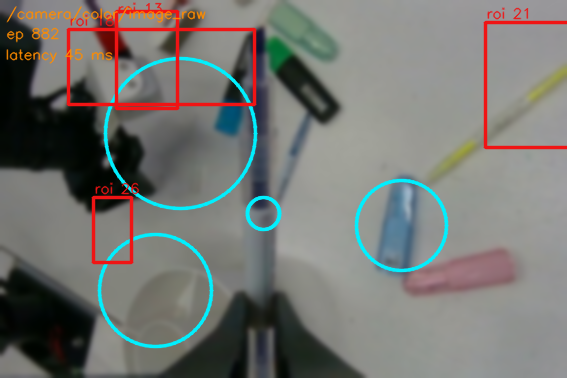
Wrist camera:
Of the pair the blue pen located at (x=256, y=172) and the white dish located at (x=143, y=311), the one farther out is the white dish.
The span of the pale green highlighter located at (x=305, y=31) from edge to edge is 1.0in.
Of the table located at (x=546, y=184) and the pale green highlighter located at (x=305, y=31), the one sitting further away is the pale green highlighter.
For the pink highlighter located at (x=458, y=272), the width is 1.0in.
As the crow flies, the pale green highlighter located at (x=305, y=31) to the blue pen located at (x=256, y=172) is 14.0in.
